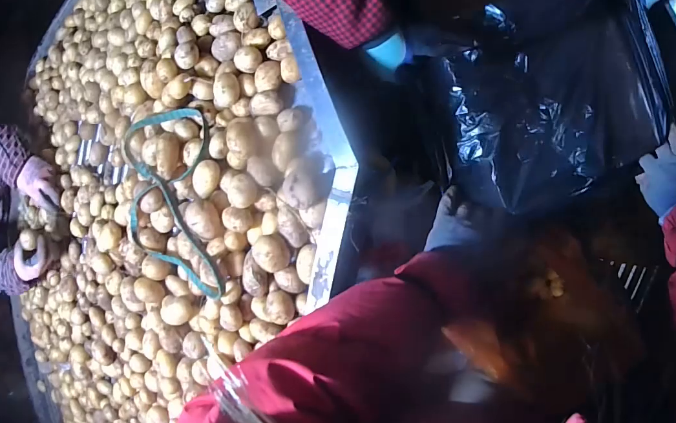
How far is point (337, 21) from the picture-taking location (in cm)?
41.9

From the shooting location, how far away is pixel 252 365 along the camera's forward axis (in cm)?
28.2

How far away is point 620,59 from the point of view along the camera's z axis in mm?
409

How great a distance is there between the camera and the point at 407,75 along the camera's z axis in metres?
0.538

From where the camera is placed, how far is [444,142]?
525 mm

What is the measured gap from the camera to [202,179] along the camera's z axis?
1.587 feet

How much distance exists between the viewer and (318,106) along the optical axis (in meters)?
0.437

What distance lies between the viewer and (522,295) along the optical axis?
37.06 inches
